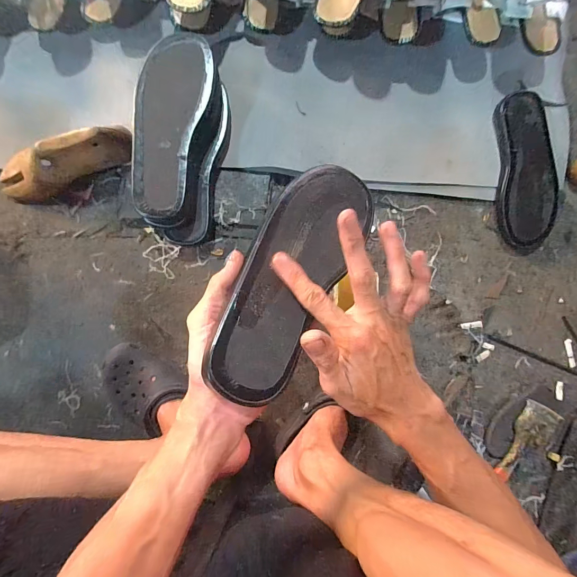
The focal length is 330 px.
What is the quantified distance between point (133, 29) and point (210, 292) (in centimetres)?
52.0

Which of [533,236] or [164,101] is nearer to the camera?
[164,101]

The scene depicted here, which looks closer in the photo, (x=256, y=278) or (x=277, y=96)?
(x=256, y=278)

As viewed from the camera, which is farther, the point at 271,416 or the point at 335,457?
the point at 271,416

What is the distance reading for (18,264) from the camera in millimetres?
533

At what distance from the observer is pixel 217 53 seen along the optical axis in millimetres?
521

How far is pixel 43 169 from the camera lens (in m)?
0.481

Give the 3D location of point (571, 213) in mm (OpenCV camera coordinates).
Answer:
(518, -138, 607)

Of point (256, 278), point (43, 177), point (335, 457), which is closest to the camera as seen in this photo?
point (256, 278)

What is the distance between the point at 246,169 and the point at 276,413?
0.416 metres

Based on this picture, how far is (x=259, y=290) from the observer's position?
11.01 inches

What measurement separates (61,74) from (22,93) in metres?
0.071

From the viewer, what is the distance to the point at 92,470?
37.1 centimetres

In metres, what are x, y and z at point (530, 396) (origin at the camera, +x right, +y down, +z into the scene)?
(0.427, 0.191, 0.585)

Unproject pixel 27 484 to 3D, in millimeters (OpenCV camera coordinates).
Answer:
(-261, 196, 332)

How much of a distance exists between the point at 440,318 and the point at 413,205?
204 millimetres

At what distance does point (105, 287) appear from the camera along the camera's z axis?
0.539m

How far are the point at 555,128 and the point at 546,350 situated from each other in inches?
15.67

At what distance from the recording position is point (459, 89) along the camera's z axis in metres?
0.589

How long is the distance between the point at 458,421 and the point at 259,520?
1.207ft

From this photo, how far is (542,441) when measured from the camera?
579 mm

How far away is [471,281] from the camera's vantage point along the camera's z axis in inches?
23.40

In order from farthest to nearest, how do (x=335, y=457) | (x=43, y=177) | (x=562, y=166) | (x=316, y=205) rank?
1. (x=562, y=166)
2. (x=43, y=177)
3. (x=335, y=457)
4. (x=316, y=205)
